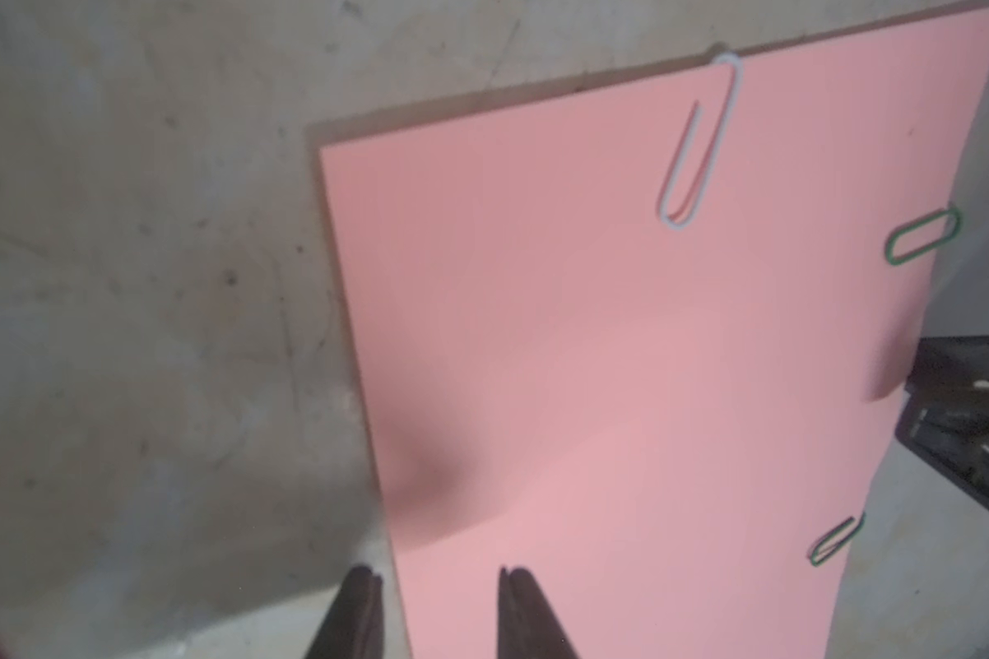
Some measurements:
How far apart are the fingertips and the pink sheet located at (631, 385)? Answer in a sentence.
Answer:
The distance separating the pink sheet located at (631, 385) from the fingertips is 5.2 cm.
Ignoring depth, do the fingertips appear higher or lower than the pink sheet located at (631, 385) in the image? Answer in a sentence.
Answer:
In the image, the fingertips appear lower than the pink sheet located at (631, 385).
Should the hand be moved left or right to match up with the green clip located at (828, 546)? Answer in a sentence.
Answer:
The green clip located at (828, 546) is positioned to the gripper's right.
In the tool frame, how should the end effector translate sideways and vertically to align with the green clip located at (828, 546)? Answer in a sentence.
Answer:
The in-plane displacement from the gripper axis to the green clip located at (828, 546) amounts to 12.7 cm to the right and 6.1 cm down.
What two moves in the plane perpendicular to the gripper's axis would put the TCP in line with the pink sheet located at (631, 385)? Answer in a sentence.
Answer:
The in-plane displacement from the gripper axis to the pink sheet located at (631, 385) amounts to 4.1 cm to the right and 2.1 cm up.
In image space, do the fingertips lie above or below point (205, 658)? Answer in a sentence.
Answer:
In the picture, the fingertips are above point (205, 658).
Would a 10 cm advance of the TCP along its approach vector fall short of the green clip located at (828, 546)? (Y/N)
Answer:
N.
